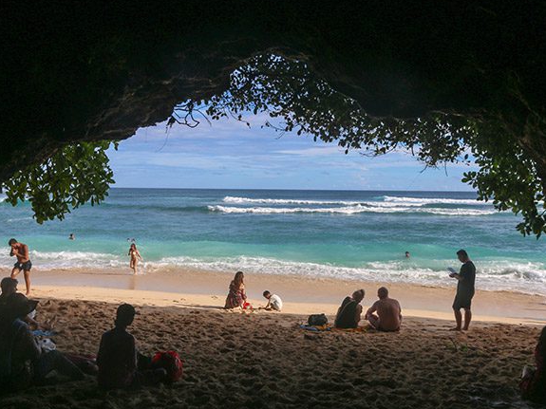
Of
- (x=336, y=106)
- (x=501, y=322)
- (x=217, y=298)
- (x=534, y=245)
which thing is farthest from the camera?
(x=534, y=245)

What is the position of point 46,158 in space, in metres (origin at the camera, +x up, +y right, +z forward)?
(0.66, -3.21, 7.09)

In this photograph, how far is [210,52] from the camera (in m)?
6.19

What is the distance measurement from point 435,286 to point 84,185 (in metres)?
14.9

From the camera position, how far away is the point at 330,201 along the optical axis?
230 ft

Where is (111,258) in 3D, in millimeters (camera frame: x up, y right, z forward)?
(-2789, -8343, 25950)

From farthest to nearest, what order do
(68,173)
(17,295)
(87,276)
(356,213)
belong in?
(356,213), (87,276), (68,173), (17,295)

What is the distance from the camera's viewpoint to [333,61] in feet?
18.6

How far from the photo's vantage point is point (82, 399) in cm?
534

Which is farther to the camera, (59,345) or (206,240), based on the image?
(206,240)

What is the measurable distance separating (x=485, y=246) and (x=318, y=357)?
27.5m

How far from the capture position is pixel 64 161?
902 cm

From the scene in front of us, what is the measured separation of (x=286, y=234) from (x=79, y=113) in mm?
30799

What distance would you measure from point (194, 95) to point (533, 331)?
8.69m

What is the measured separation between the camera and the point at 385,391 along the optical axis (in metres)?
6.02

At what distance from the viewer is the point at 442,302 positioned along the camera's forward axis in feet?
53.3

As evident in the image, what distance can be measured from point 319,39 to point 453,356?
17.9 feet

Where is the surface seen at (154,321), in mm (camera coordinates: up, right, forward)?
(-2382, -2418, 10239)

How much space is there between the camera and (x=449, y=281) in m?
21.1

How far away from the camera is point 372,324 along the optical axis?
409 inches

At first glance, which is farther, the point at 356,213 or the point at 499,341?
the point at 356,213

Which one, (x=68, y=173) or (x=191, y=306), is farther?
(x=191, y=306)

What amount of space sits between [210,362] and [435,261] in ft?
71.6
